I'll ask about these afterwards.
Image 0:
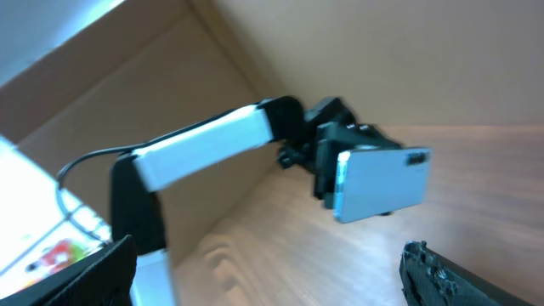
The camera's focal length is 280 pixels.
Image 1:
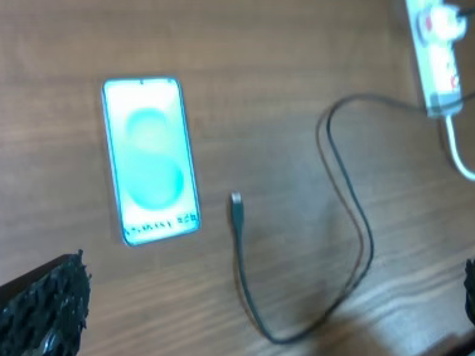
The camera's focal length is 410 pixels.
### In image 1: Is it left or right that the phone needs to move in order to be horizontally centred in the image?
right

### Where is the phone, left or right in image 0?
right

